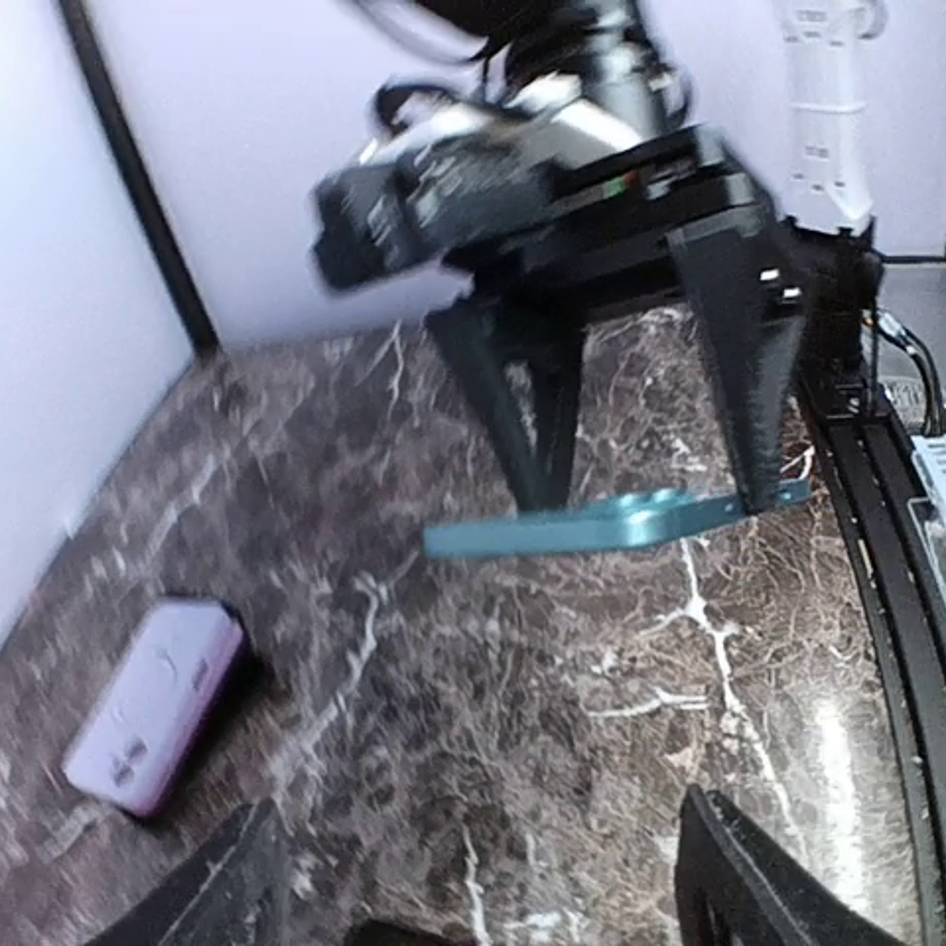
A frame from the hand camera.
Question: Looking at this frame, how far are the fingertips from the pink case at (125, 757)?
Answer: 35.3 cm

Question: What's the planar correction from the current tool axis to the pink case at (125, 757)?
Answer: 21.1 cm left; 21.2 cm down

